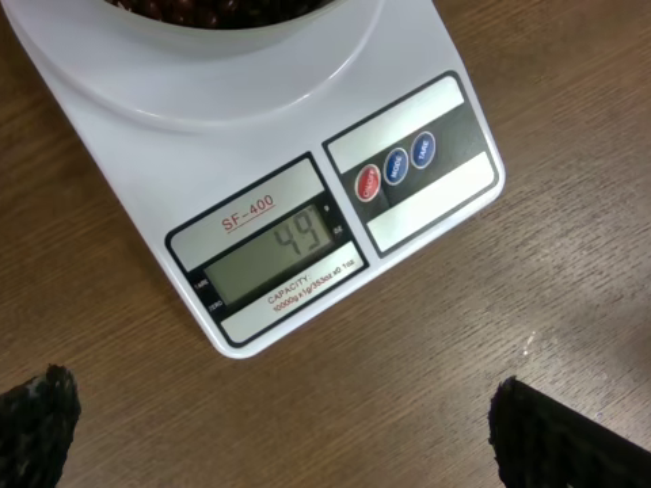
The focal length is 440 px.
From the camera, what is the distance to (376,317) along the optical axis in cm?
21.0

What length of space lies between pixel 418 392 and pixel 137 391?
130mm

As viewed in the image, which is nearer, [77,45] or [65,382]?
[65,382]

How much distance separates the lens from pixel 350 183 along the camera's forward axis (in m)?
0.18

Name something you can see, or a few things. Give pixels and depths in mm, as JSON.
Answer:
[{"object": "scale", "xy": [263, 149], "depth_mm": 172}, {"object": "buttons", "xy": [396, 166], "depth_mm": 190}]

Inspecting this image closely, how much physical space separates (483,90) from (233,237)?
143mm

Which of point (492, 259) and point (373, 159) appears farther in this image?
point (492, 259)

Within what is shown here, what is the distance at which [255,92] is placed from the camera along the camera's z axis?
16.0 cm

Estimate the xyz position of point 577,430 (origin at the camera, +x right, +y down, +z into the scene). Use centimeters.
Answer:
(4.1, 3.1, 7.5)

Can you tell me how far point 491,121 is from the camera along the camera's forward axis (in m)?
0.22

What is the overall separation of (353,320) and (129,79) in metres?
0.14

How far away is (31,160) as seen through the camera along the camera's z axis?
0.17m

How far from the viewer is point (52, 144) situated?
0.17 metres

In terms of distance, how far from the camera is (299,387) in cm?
20.1

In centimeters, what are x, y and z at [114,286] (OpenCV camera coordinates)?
(-8.9, 1.8, 18.0)

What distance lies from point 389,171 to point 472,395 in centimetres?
12.1

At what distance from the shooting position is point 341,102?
0.18 meters

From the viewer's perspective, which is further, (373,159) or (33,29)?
(373,159)
